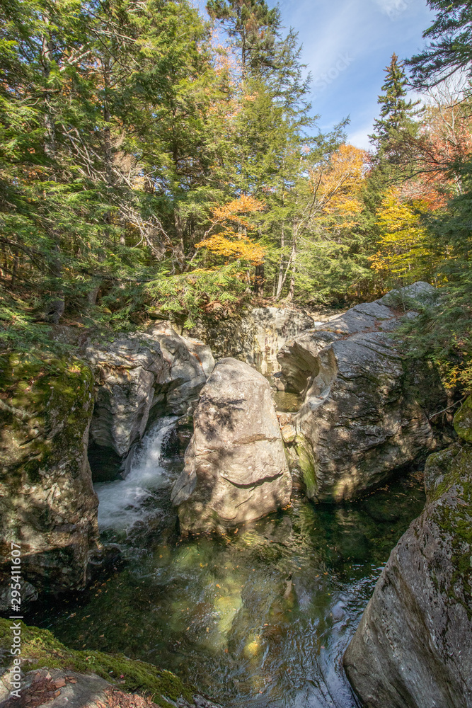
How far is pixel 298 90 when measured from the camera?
49.2ft

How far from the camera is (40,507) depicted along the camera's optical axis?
4508mm

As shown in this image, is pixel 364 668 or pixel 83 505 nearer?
pixel 364 668

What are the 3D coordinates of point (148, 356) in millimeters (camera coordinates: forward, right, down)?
(8750, -2680, 76)

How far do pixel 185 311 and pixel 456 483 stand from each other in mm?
11679

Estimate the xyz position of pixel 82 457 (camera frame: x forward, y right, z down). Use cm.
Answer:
(527, -285, 191)

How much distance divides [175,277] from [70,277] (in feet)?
11.4

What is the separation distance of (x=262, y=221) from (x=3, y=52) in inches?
461

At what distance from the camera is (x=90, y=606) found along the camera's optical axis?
4738 millimetres

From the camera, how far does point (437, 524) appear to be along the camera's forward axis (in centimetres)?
291

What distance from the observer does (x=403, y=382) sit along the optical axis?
25.3 ft

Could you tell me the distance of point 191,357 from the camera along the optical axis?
11.6 metres

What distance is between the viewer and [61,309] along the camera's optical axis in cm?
767

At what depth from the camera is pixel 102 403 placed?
289 inches

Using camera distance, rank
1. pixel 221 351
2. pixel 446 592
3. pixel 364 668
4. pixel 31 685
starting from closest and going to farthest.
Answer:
pixel 31 685 < pixel 446 592 < pixel 364 668 < pixel 221 351

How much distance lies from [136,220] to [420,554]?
10.9 meters

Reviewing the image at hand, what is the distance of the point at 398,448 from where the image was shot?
750cm

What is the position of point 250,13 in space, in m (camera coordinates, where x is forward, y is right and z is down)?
(16.33, 0.81, -19.54)

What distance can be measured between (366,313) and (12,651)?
36.1ft

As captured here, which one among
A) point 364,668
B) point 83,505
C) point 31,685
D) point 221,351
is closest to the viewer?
point 31,685

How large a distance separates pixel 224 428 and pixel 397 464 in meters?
4.68

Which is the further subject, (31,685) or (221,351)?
(221,351)
